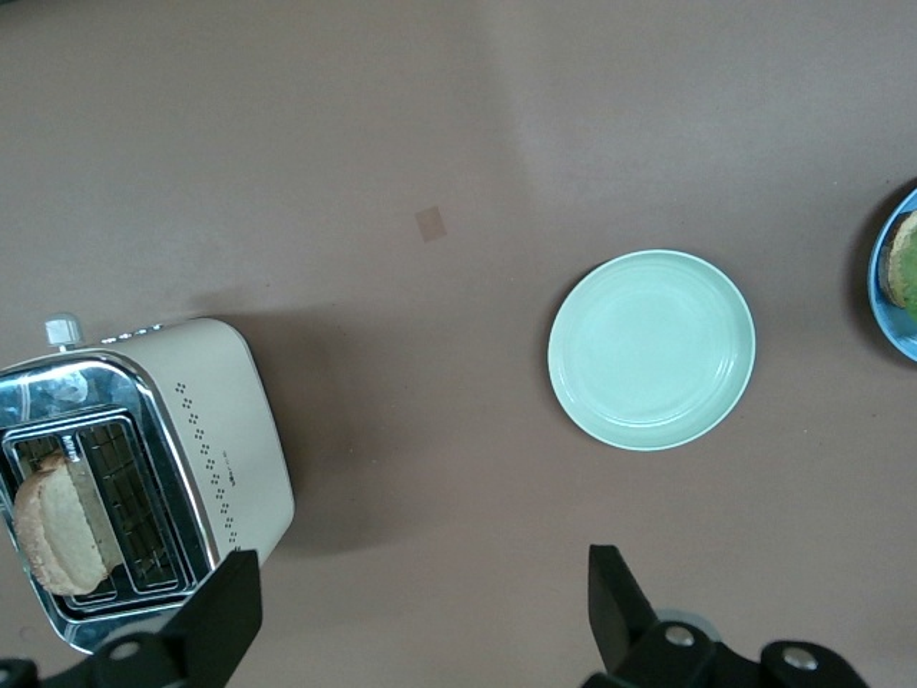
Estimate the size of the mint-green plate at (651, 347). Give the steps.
True size ≈ 20.0 cm
Opposite edges: (549, 349), (754, 349)
Size in the image = 754 − 549 = 205 px
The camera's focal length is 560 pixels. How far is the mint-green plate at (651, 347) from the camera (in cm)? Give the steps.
Distance from the camera = focal length × true size / size in the image = 560 × 20.0 / 205 = 54.6 cm
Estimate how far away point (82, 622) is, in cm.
43.9
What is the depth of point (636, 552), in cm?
60.8
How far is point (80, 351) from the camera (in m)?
0.401
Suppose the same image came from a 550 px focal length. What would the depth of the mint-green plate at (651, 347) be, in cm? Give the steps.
Distance from the camera = focal length × true size / size in the image = 550 × 20.0 / 205 = 53.7 cm
